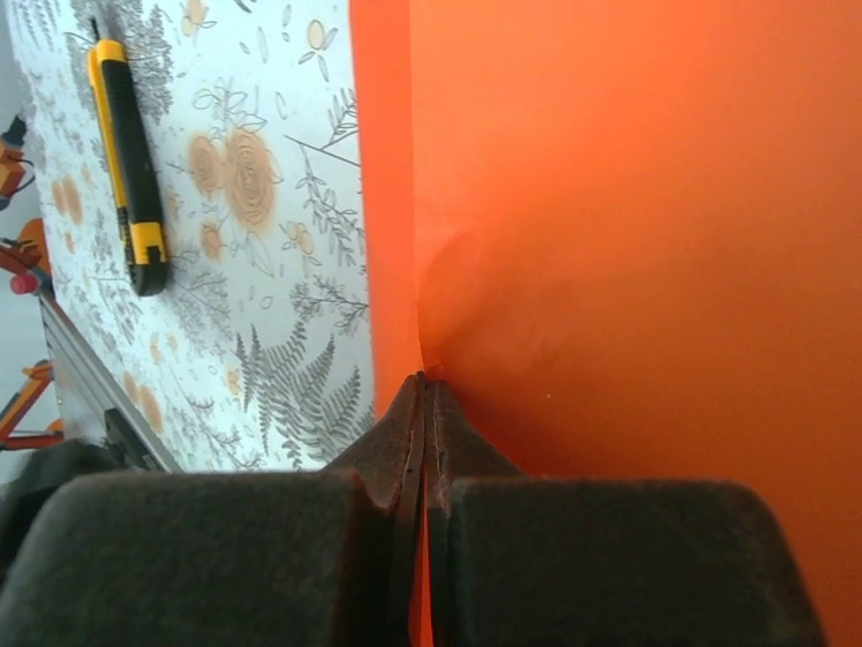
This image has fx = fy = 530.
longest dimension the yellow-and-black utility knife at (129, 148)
14.5cm
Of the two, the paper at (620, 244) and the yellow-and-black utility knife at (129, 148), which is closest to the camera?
the paper
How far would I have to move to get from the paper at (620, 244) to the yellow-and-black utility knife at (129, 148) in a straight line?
28.5cm
